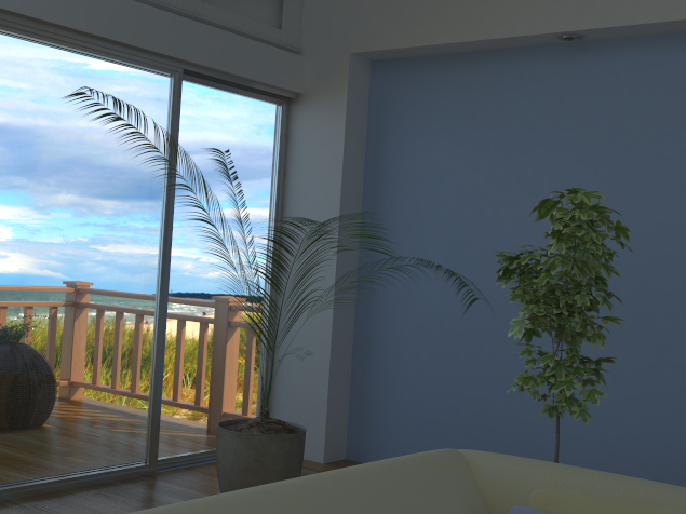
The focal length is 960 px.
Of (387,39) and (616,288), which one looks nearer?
(616,288)

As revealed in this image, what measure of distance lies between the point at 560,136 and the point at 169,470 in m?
2.50

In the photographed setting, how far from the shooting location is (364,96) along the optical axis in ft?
17.2

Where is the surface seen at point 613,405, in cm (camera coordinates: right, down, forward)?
(123, 68, 440)

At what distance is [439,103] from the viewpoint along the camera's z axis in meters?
5.02

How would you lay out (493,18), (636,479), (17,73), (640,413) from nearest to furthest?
(636,479) < (17,73) < (640,413) < (493,18)

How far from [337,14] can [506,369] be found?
6.87ft

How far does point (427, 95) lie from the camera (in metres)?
5.06

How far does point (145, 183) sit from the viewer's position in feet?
14.8

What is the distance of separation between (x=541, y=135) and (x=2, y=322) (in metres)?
2.63

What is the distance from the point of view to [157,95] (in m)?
4.54

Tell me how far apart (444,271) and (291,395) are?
111 centimetres

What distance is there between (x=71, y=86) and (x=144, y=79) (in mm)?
420

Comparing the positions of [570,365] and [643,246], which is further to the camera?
[643,246]

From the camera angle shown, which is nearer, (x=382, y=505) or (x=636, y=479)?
(x=382, y=505)

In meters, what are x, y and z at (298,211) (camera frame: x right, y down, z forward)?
(-0.25, -0.25, 5.29)

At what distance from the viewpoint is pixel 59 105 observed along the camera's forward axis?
13.4 feet

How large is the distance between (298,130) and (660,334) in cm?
221

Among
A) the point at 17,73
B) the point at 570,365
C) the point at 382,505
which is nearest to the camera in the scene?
the point at 382,505

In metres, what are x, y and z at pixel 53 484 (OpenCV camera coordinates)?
(-1.26, 0.99, 4.15)

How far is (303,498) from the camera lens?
5.87 ft

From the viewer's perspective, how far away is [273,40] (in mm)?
5153

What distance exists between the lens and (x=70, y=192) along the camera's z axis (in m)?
4.16
